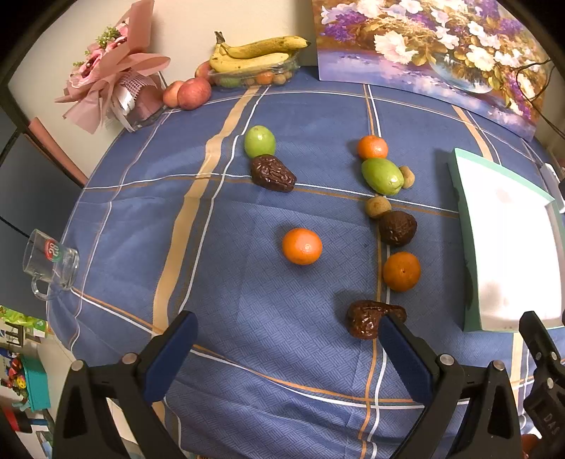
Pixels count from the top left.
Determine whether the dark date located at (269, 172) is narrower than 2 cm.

no

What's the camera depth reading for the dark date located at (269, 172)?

22.7 cm

